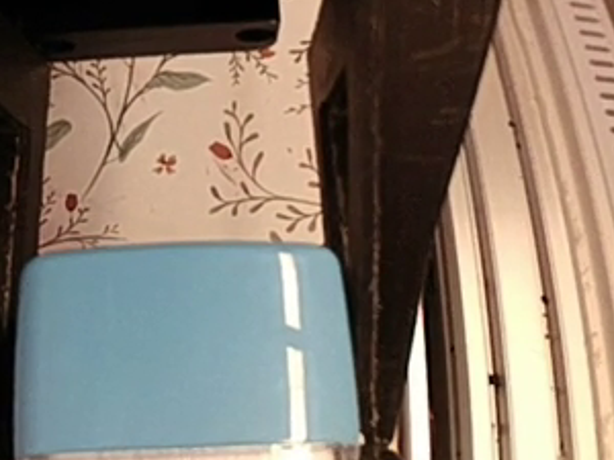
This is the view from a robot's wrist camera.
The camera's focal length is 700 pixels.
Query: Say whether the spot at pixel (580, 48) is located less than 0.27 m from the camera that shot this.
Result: no
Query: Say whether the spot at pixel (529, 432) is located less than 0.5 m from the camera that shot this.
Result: yes
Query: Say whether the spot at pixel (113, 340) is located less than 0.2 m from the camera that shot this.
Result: yes
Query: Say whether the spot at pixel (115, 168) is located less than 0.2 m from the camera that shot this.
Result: no
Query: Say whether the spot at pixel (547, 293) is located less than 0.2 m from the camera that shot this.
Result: no
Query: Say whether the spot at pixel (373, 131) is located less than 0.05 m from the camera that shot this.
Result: no
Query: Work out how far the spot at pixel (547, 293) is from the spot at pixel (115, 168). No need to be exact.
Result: around 0.20 m
